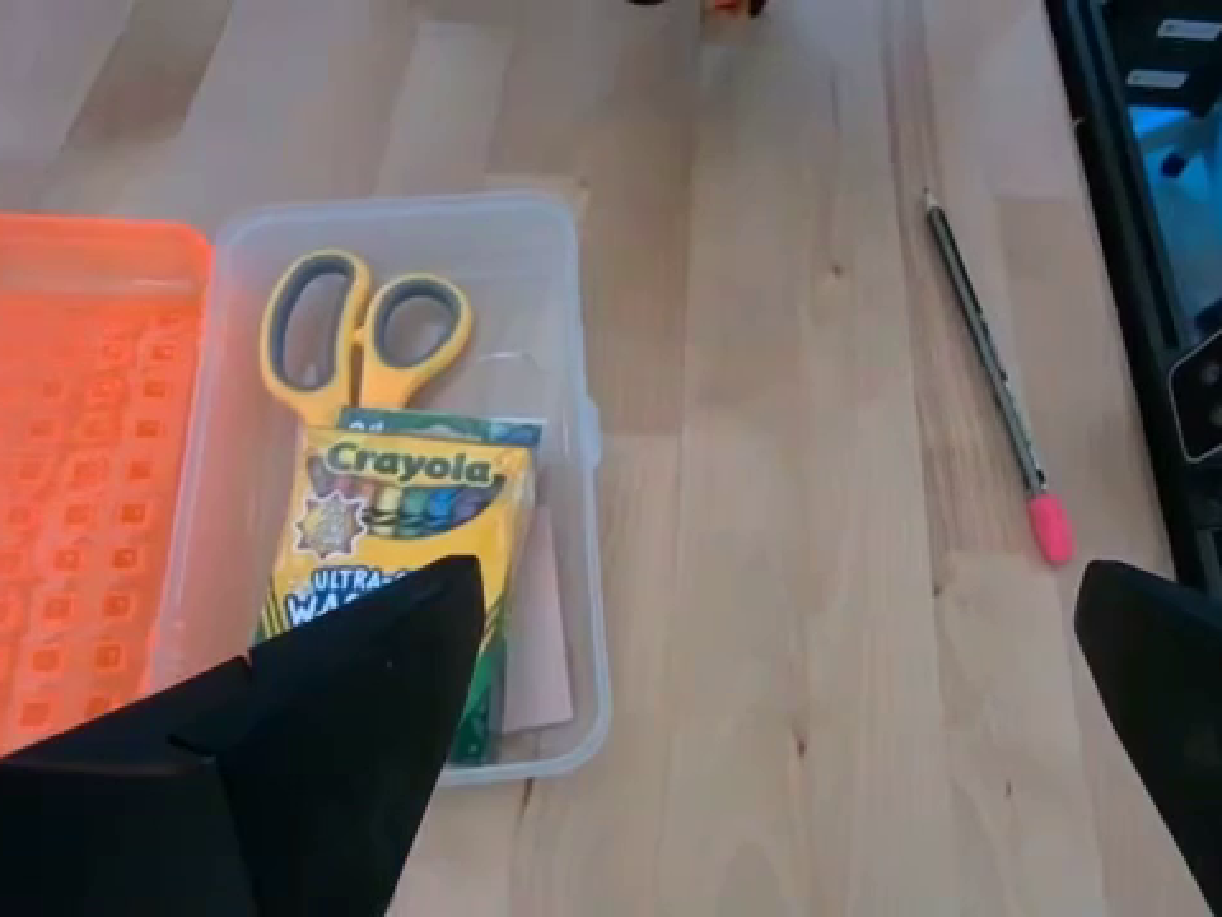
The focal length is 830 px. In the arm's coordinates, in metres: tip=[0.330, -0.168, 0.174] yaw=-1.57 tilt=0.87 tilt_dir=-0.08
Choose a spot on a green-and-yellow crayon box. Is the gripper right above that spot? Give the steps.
Green-and-yellow crayon box: at (403, 548)
Going straight down, the gripper lands at: (680, 799)
Gap right in the image ≈ -0.089 m
Gap up in the image ≈ 0.064 m
Image right, in the arm's axes = (cos(yaw), sin(yaw)) = (cos(-1.57), sin(-1.57)) = (0.001, -1.000)
Image up, in the arm's axes = (-sin(yaw), cos(yaw)) = (1.000, 0.001)
Move = gap right × image right + gap up × image up = -0.089 × (0.001, -1.000) + 0.064 × (1.000, 0.001) = (0.064, 0.089) m
Goal = tip + move = (0.330, -0.168) + (0.064, 0.089) = (0.394, -0.079) m
Length of the move = √(0.064² + 0.089²) = 0.110 m
Lined up (within 0.02 m)? 0.110 ≥ 0.02, so no
